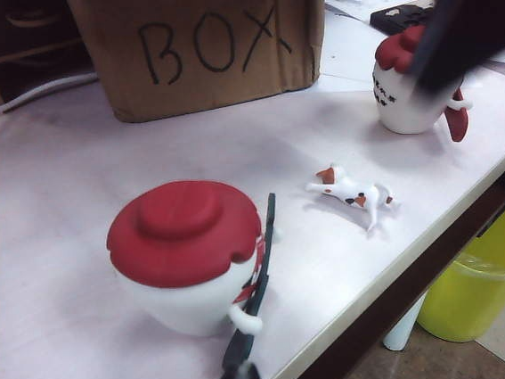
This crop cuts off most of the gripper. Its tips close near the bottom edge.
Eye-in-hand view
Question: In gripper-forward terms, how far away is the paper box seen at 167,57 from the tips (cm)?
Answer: approx. 27.9 centimetres

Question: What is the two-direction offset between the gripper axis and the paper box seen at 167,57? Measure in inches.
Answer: 3.4 inches left, 1.3 inches up

